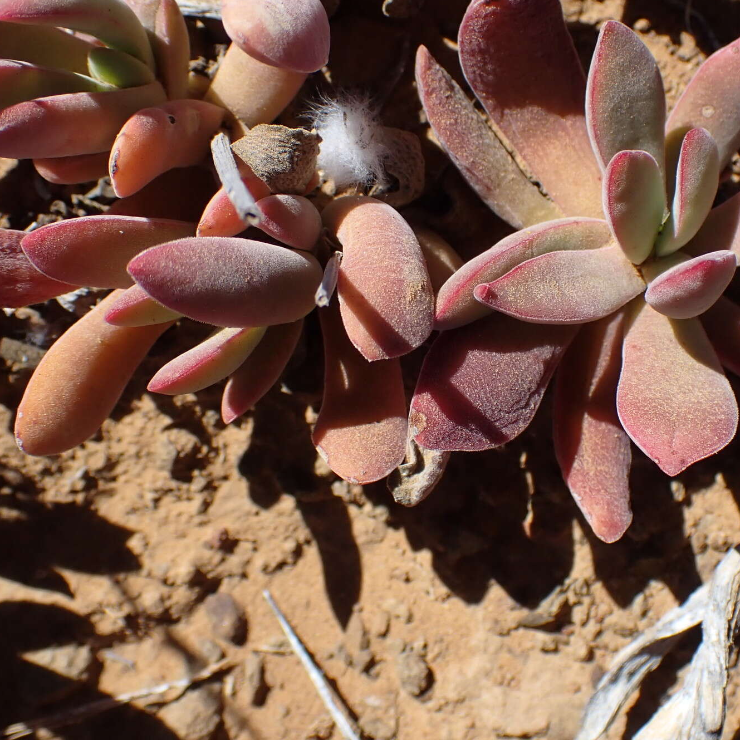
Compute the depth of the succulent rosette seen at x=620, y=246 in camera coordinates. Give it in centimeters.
11.7 centimeters
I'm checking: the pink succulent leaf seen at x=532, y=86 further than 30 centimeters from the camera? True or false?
false
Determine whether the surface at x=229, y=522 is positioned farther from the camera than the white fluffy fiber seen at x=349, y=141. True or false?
true
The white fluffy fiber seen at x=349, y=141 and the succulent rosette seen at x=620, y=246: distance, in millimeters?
37 millimeters
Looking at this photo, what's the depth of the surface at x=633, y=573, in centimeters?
14.1 centimeters
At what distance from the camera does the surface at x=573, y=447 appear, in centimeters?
12.0 centimeters
